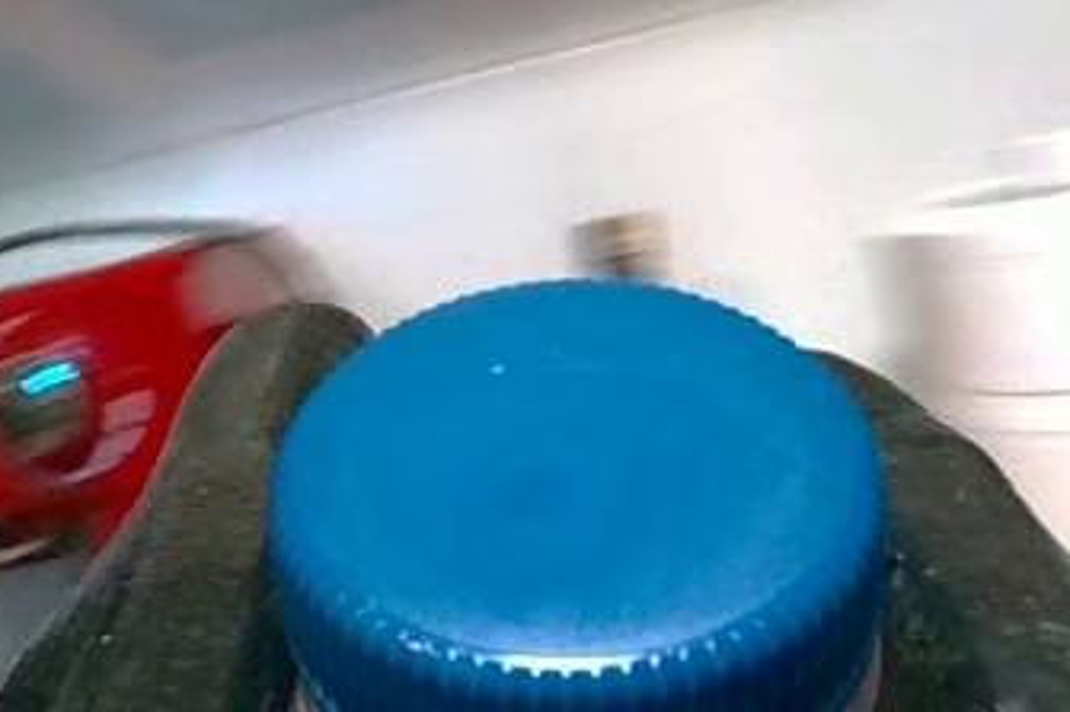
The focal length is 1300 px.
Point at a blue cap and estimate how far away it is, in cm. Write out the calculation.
Position in the image: (576, 528)
Edge pixels: (276, 561), (879, 561)
Size in pixels = 879 − 276 = 603 px
Real size ≈ 2.9 cm
Depth = focal length × real size ÷ size in pixels = 1300 × 2.9 ÷ 603 = 6.3 cm
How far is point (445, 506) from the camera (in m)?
0.062
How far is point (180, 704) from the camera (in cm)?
5.9
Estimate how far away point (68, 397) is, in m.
0.543
